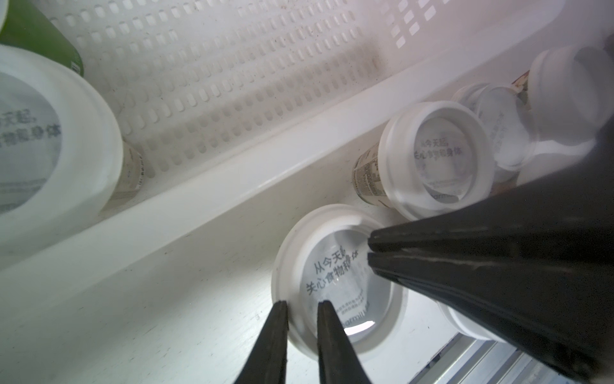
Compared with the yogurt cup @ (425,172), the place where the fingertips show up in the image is lower.
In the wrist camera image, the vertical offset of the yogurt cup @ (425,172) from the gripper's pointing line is 1.5 in up.
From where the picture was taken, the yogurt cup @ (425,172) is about 5.2 in away.
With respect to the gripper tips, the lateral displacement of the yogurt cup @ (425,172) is 2.9 in to the right.
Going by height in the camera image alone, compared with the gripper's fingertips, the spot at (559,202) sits higher.
